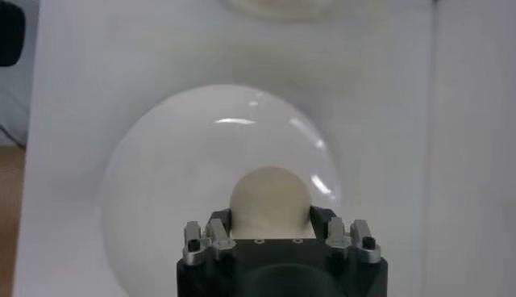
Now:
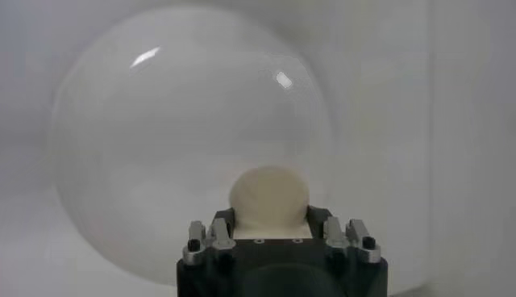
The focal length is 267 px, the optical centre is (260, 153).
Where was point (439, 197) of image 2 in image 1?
[433, 262]
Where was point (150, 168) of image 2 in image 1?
[182, 216]
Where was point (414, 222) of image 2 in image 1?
[409, 284]
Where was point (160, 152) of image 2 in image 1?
[192, 202]
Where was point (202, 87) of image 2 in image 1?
[235, 149]
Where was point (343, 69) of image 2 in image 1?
[355, 141]
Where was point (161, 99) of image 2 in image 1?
[200, 157]
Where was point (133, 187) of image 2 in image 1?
[165, 232]
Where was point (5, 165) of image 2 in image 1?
[60, 204]
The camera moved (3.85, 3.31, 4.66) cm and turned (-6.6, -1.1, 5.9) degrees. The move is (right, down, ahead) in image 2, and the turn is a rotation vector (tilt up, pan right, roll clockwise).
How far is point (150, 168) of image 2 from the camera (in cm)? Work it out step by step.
Same point in image 1: (182, 216)
Lens distortion: small
Without the rotation = (182, 216) rotated by (6.6, 1.1, -5.9) degrees = (194, 191)
Shift in x = 194 − 150 = 44 px
Pixels from centre = 194 − 260 = -66 px
Depth = (focal length × move right − pixels from centre × move ahead) ÷ shift = (267 × 3.85 − (-66) × 4.66) ÷ 44 = (1027.95 − (-307.56)) ÷ 44 = 1335.51 ÷ 44 = 30.4 cm
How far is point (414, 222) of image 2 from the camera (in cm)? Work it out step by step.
Same point in image 1: (409, 284)
Lens distortion: small
Without the rotation = (409, 284) rotated by (6.6, 1.1, -5.9) degrees = (420, 234)
Shift in y = 234 − 222 = 12 px
Pixels from centre = 234 − 153 = 81 px
Depth = (focal length × move down − pixels from centre × move ahead) ÷ shift = (267 × 3.31 − 81 × 4.66) ÷ 12 = (883.77 − 377.46) ÷ 12 = 506.31 ÷ 12 = 42.2 cm
